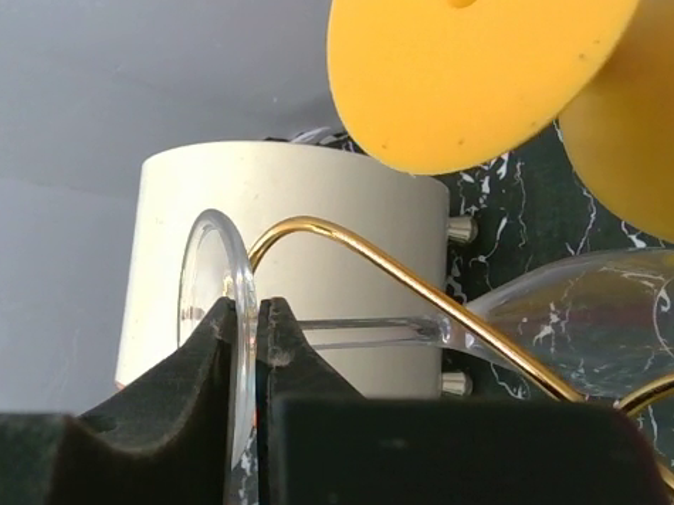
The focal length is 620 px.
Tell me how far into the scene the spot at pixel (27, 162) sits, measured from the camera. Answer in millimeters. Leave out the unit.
792
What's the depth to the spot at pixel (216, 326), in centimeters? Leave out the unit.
11.7
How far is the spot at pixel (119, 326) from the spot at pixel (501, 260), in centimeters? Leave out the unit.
64.9
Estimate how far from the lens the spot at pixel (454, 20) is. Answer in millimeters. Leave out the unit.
118
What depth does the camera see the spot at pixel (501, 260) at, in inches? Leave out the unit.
19.8
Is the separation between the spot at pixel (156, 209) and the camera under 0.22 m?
no
